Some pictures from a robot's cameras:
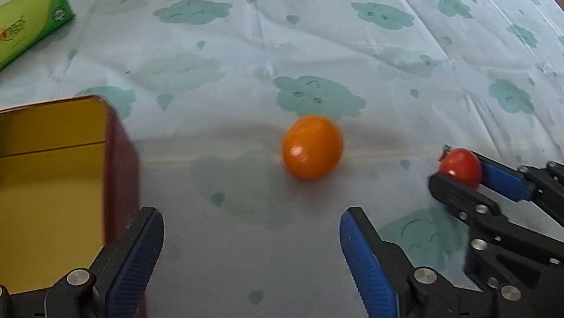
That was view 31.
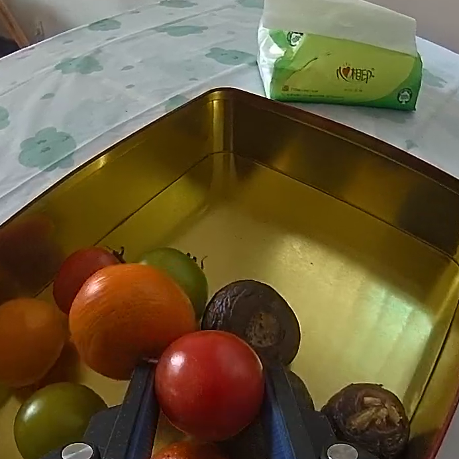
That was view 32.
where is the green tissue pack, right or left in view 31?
left

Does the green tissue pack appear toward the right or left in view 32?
right

